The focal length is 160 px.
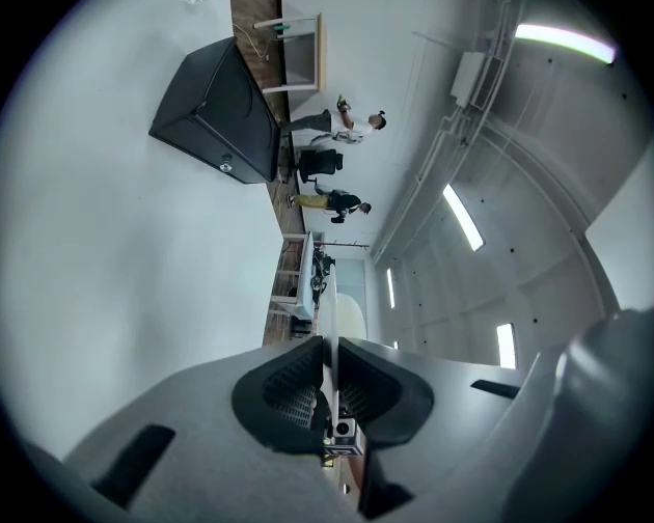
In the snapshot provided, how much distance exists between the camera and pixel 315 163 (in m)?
2.725

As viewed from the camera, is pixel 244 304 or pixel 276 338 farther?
pixel 276 338

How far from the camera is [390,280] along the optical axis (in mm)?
4363

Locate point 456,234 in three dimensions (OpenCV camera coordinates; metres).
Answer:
(2.850, -0.606, 2.854)

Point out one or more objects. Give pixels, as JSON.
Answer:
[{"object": "plate", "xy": [332, 345]}, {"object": "black box", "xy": [219, 117]}]

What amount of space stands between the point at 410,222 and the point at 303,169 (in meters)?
3.181

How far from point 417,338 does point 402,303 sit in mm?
1261

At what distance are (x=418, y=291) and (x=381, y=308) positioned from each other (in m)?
1.427

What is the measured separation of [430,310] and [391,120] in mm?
4437

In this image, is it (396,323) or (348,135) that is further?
(396,323)

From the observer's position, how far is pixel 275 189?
94.97 inches

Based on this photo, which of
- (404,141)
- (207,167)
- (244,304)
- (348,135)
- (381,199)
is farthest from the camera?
(381,199)

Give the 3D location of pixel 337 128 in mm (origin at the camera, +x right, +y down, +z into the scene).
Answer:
(152, -1919, 1845)

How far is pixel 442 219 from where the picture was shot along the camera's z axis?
3.283 m

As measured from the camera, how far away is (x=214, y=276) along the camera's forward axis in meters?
0.247

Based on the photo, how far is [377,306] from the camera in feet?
16.764

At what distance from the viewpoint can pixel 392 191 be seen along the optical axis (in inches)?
142.98

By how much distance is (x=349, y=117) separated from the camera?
1713 mm
